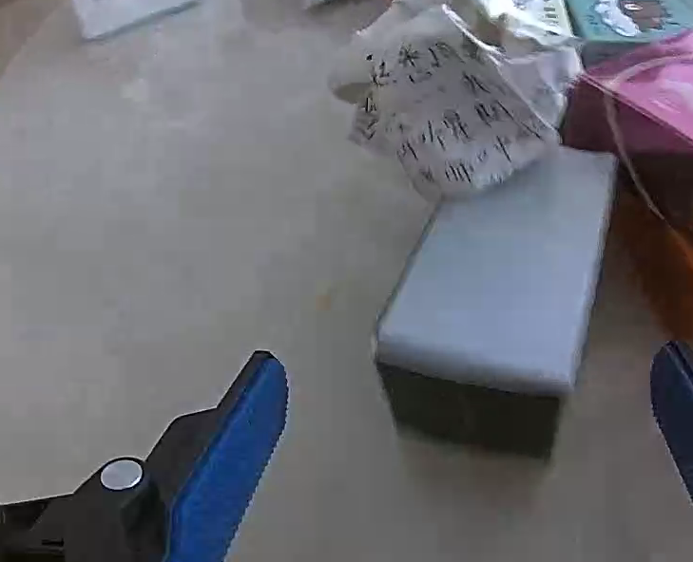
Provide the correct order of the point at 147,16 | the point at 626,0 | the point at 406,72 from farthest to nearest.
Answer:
1. the point at 147,16
2. the point at 626,0
3. the point at 406,72

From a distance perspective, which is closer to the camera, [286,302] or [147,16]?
[286,302]

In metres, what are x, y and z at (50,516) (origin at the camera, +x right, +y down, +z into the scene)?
(-0.047, 0.036, 0.076)

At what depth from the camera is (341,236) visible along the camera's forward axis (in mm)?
191

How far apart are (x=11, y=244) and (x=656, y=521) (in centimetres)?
24.7

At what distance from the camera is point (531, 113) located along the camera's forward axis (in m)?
0.11

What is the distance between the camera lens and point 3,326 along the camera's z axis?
19.0 cm

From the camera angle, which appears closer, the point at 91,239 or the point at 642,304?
the point at 642,304

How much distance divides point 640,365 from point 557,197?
0.176 ft

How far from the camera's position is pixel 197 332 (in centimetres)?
17.4

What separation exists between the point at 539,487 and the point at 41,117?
0.30 m

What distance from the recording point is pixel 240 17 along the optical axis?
0.33 meters

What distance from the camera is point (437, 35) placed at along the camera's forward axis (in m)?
0.10

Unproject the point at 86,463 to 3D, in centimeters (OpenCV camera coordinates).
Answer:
(-7.6, 5.3, 15.1)

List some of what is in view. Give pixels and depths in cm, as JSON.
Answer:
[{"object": "worktop", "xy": [88, 262], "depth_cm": 20.4}]

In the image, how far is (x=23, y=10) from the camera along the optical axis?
2.19m

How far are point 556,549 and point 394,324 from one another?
6.3cm

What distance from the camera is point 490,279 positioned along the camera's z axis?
0.12 metres
